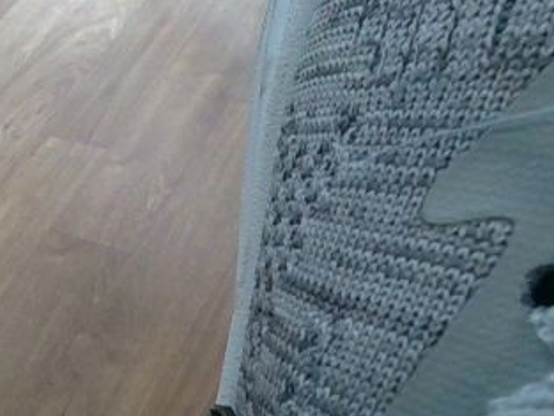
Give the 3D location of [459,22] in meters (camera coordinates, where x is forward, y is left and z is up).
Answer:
(0.077, -0.018, 0.019)

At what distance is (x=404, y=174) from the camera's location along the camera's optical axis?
7.3 cm

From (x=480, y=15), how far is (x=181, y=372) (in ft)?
1.861

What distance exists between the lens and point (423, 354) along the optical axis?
0.065 meters

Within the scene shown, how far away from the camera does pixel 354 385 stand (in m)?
0.067

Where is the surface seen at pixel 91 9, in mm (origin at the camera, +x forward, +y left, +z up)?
(1001, 263, 279)

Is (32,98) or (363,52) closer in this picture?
(363,52)

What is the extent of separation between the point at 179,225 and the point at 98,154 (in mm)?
159

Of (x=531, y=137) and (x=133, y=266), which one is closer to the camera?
(x=531, y=137)

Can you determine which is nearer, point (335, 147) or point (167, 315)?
point (335, 147)

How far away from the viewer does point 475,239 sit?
6.7cm

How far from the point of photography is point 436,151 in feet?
0.237

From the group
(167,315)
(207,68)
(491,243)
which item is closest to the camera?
(491,243)

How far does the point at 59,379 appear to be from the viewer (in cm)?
62.3

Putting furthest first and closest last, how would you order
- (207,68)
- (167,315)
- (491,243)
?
1. (207,68)
2. (167,315)
3. (491,243)

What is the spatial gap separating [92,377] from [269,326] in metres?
0.581

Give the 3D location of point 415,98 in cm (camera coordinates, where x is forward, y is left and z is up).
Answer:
(7.7, -1.4, 1.1)

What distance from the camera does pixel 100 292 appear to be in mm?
679

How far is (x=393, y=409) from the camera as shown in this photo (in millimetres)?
65

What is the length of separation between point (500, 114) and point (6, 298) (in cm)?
69.8

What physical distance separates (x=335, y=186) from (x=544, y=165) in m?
0.021

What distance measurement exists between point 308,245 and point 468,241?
18mm

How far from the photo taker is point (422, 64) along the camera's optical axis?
0.078 m
